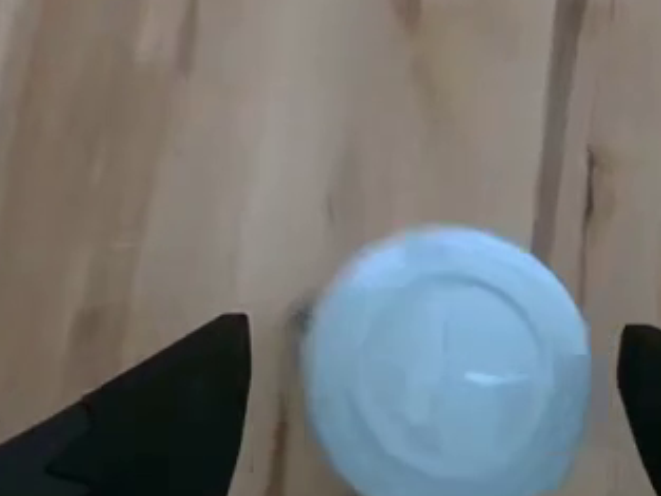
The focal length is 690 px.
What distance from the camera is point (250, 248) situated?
0.212m

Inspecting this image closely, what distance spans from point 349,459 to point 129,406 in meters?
0.039

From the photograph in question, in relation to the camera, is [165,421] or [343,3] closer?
[165,421]

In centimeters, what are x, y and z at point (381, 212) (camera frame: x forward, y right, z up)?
(21.6, 1.6, 1.1)

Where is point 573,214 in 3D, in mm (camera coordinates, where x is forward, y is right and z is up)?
(218, 79, 11)

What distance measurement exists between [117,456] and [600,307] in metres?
0.183

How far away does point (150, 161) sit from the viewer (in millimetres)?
215

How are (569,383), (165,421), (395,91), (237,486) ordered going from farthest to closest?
1. (395,91)
2. (237,486)
3. (569,383)
4. (165,421)

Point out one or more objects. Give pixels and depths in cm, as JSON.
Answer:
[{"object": "white-lidded jar", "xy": [446, 368], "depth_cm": 10.2}]

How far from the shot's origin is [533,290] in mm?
106

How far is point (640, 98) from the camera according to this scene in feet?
0.740

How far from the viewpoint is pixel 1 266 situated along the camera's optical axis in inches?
8.20

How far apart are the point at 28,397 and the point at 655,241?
19.9 cm

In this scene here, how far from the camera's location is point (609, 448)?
0.207 meters

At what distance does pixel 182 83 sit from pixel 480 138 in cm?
9.7

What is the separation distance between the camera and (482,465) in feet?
0.330

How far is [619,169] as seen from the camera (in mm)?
221

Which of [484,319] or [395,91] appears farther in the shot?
[395,91]
